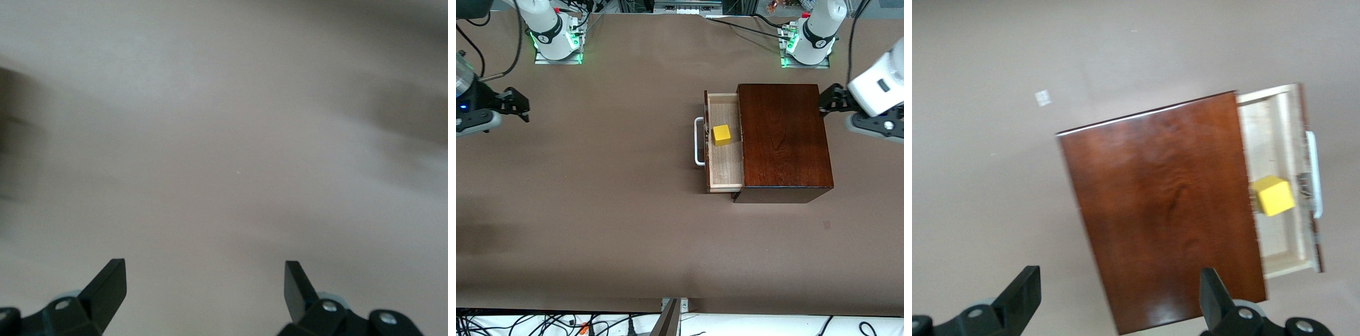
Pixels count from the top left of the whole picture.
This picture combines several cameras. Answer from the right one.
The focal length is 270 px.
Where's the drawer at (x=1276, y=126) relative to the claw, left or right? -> I'd say right.
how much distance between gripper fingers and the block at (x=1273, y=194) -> Close to 37.9 centimetres.
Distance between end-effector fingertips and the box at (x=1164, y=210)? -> 24.1 centimetres from the fingertips.
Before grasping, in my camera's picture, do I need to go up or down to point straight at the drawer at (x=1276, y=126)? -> Shift up.
